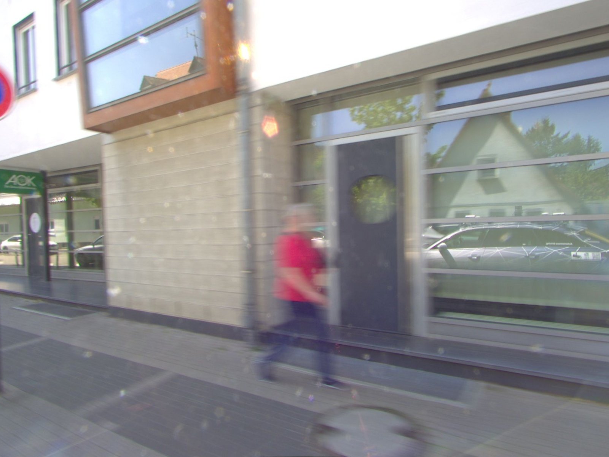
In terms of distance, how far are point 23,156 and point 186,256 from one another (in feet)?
19.1

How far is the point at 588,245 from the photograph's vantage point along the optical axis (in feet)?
11.8

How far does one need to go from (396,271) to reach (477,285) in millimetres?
857

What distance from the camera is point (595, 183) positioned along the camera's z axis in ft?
11.6

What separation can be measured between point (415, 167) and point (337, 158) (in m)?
0.98

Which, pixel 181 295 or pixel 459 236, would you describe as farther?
pixel 181 295

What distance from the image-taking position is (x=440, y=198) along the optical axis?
426cm

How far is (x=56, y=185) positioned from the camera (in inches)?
399

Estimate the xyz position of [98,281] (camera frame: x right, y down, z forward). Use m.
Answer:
(-5.14, 1.28, 9.28)

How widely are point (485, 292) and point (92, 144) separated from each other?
284 inches

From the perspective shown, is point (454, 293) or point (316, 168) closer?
point (454, 293)

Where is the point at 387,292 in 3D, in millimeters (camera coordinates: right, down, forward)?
(965, 719, 4340)

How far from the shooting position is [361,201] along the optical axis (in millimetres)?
4765

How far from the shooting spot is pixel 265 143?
462 centimetres

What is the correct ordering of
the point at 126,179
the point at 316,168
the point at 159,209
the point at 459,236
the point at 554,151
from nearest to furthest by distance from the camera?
the point at 554,151, the point at 459,236, the point at 316,168, the point at 159,209, the point at 126,179

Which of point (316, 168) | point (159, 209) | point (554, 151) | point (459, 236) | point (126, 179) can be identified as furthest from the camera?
point (126, 179)

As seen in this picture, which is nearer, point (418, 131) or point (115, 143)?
point (418, 131)

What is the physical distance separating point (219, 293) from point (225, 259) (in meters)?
0.47

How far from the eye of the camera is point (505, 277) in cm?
377

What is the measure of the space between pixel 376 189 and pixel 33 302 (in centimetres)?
719

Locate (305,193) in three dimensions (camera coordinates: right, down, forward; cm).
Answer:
(1, -48, 527)

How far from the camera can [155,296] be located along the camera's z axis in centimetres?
567

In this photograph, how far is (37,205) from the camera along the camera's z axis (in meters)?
10.7
